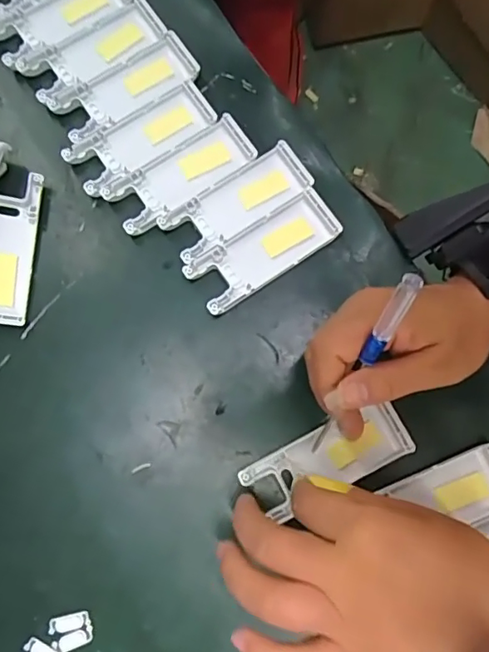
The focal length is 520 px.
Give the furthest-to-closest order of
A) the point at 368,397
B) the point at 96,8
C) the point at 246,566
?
the point at 96,8 → the point at 368,397 → the point at 246,566

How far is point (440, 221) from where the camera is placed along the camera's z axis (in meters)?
0.34

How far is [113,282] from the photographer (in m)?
0.35

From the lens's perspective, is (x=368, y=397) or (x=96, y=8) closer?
(x=368, y=397)

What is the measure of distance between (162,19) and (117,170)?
118 mm

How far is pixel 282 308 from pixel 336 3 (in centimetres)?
94.1

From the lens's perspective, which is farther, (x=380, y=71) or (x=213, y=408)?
(x=380, y=71)

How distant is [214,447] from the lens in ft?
1.09

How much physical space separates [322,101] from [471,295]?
1018 millimetres

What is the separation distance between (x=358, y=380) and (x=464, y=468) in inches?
4.35

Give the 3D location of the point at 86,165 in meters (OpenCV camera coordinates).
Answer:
(-0.112, -0.114, 0.370)

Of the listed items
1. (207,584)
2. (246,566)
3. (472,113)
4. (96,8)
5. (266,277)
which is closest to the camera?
(246,566)

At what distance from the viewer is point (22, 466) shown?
12.88 inches

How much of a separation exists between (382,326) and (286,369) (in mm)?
94

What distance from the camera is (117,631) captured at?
12.11 inches

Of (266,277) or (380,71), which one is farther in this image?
(380,71)

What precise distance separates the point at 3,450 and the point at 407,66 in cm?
123.8

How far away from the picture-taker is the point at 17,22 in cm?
38.3

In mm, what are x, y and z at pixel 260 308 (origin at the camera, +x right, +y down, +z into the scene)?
(11, -12, 349)

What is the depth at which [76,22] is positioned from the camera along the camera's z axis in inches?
15.37

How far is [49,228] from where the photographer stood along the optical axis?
36.1 centimetres

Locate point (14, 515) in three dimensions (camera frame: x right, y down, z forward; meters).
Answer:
(-0.142, 0.116, 0.321)

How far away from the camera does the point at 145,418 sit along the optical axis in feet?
1.10
